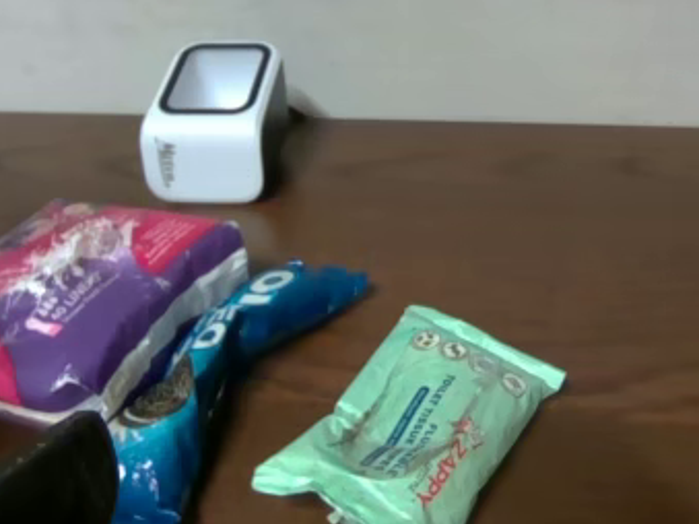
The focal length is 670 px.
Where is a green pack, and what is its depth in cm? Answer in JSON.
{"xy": [396, 459], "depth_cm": 25.7}
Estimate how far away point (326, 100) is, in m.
0.62
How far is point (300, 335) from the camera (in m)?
0.37
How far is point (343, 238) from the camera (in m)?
0.45
